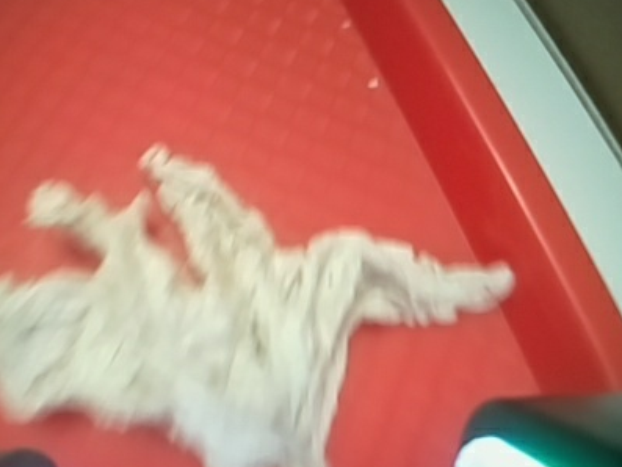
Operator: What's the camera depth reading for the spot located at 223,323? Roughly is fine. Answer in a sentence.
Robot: The estimated depth of the spot located at 223,323 from the camera is 10 centimeters.
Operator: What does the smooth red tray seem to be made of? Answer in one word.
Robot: Plastic
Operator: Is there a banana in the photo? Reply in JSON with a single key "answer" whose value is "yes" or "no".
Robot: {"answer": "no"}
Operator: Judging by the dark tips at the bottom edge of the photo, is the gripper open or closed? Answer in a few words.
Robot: It is open
